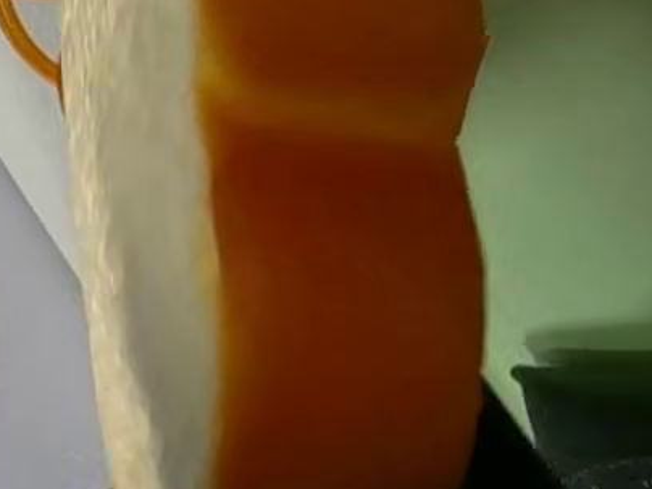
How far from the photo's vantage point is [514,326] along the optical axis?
24.4cm

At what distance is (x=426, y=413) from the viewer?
9.4 cm

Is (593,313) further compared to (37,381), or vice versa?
(37,381)

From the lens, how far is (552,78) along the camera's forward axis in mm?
198

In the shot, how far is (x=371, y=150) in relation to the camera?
3.62 inches

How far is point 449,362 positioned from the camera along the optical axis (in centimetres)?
9.4

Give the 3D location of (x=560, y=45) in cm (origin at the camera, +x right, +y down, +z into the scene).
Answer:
(3.7, -3.2, 19.2)

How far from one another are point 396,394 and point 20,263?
1.937ft

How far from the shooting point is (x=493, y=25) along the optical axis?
0.670 ft

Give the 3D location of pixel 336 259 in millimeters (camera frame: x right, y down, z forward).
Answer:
(0, 1, 91)

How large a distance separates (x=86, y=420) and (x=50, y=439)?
1.02 inches

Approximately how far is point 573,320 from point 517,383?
3.6 centimetres

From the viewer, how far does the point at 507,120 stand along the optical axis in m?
0.213

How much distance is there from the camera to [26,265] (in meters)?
0.650

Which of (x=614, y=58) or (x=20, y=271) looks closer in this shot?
(x=614, y=58)

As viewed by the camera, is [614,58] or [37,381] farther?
[37,381]
